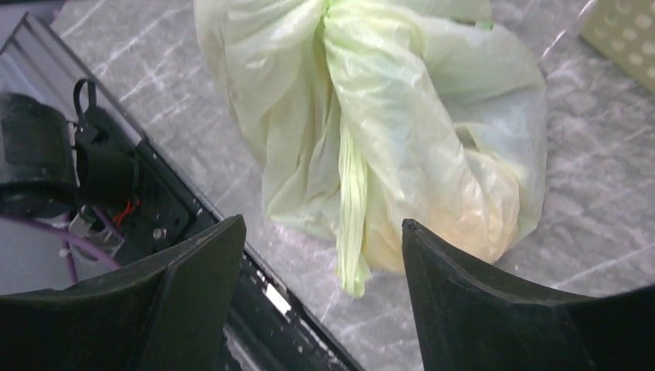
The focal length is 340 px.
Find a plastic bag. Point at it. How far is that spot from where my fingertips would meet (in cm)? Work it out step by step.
Where the fingertips would meet: pixel (320, 226), depth ≈ 14.9 cm
Plastic bag: pixel (383, 92), depth ≈ 16.1 cm
Ahead = object depth − fingertip depth = 16.1 − 14.9 = 1.2 cm
Right of the fingertips ≈ 3.0 cm
Down from the fingertips ≈ -6.3 cm
Total distance = √(ahead² + right² + down²) = √(1.2² + 3.0² + (-6.3)²) = 7.1 cm
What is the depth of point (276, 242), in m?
0.32
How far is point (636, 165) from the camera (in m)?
0.24
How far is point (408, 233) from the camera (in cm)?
13.3
